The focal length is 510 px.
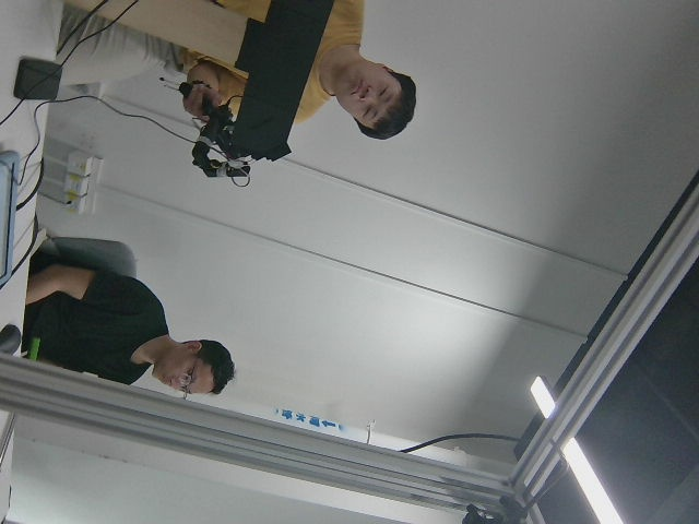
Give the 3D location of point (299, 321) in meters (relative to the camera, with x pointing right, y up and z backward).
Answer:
(-0.287, -0.323, -2.906)

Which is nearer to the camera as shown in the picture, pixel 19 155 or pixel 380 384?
pixel 19 155

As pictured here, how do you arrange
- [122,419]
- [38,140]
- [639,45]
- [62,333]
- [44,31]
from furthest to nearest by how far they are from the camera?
[639,45], [62,333], [38,140], [44,31], [122,419]

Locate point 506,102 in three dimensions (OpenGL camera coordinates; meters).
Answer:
(0.751, 0.784, -2.442)

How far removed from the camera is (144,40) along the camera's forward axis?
4.686 ft

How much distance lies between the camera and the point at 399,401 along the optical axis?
3149 millimetres

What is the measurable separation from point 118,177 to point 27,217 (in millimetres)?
1407

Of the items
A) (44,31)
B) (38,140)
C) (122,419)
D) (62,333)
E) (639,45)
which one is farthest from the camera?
(639,45)

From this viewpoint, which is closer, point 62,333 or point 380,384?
point 62,333

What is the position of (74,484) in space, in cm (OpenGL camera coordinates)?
(-130.4, -104.0, -239.7)

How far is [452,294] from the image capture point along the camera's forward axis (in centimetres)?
286.9

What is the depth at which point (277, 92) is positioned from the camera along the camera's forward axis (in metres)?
1.082

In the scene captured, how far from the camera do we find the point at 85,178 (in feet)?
8.171

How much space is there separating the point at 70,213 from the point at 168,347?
3.962ft

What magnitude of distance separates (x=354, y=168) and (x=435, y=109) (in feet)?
1.583

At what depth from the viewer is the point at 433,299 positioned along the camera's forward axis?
287.8 centimetres

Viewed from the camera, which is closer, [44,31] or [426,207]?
[44,31]

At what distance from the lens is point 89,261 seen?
5.761ft

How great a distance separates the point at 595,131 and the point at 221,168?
6.682 feet

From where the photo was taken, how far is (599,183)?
8.627 feet

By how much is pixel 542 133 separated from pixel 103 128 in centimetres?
214.3

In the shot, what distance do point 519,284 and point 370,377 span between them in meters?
1.026

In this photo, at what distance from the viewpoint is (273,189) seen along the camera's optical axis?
102.18 inches
